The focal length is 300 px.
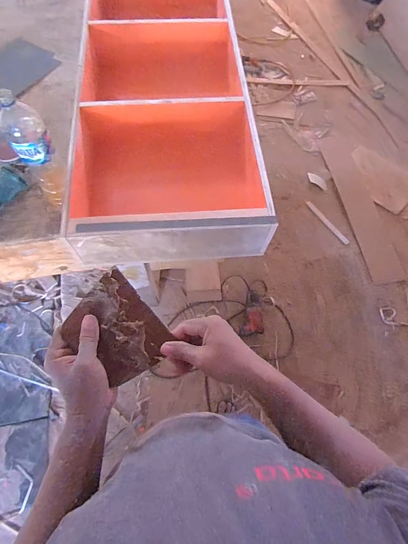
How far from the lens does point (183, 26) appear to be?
988mm

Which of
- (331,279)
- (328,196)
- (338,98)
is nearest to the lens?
(331,279)

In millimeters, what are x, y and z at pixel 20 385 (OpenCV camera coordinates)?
(-885, 550, 1470)

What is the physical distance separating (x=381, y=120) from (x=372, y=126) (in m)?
0.077

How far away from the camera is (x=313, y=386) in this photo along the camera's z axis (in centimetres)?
149.7

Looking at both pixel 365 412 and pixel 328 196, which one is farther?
pixel 328 196

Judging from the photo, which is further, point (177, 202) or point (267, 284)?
point (267, 284)

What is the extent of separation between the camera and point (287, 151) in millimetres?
2014

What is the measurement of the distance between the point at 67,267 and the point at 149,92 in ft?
2.268

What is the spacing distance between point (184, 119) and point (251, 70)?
1850 mm

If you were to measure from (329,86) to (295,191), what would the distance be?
111.4 cm

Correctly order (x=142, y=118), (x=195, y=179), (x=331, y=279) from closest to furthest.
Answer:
1. (x=142, y=118)
2. (x=195, y=179)
3. (x=331, y=279)

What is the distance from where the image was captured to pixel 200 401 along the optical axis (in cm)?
144.2

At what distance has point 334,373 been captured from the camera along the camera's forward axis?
1.516 m

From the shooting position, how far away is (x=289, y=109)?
7.434ft

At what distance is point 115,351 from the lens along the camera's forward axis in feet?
1.370

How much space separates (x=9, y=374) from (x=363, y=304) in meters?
1.846

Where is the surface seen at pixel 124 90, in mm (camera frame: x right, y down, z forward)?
(-280, -638, 1073)

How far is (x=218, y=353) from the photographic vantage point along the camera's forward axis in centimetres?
40.1

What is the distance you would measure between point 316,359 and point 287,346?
0.515 feet

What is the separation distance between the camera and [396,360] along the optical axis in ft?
4.906

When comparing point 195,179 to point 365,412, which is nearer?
point 195,179

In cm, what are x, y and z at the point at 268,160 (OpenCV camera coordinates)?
(41.0, -70.7, 192.7)
